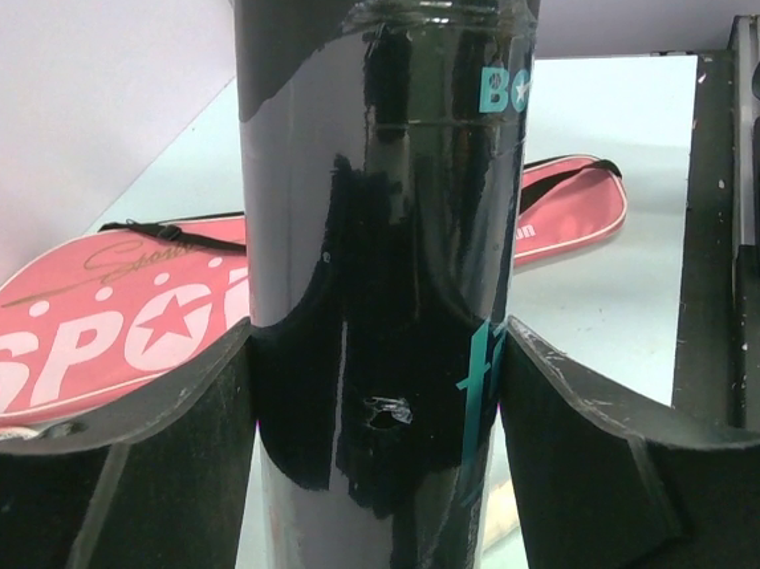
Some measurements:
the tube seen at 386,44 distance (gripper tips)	0.084 metres
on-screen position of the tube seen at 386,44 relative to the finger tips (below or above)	above
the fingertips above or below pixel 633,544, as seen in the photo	above
